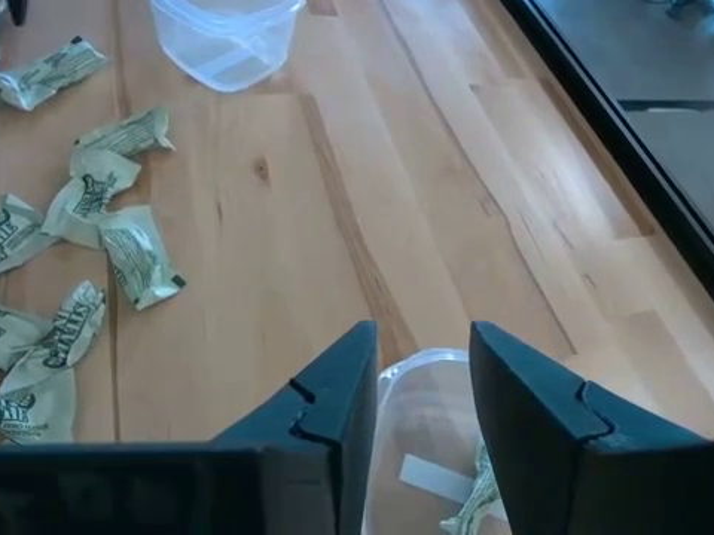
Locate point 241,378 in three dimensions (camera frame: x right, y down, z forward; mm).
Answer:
(-52, 50, 223)

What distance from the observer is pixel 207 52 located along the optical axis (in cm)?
29.4

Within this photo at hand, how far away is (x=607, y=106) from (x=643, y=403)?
248 millimetres

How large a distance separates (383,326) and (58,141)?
20.5 cm

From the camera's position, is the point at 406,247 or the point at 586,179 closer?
the point at 406,247

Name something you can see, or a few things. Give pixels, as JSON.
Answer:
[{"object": "clear plastic tub", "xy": [427, 445]}]

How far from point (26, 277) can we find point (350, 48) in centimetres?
27.4

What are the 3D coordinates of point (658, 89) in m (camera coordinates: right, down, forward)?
(1.405, -0.829, 2.147)

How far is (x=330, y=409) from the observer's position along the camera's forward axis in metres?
0.067

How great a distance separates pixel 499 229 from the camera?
0.306 m

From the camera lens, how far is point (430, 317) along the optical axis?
0.853 ft

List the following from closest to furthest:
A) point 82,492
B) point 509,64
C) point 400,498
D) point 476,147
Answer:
point 82,492
point 400,498
point 476,147
point 509,64

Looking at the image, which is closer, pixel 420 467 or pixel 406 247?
pixel 420 467

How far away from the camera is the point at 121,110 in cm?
29.6

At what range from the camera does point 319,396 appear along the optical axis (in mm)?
71

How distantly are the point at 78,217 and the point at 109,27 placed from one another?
0.172 m

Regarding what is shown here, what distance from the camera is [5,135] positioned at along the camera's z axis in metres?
0.270

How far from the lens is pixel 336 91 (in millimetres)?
347
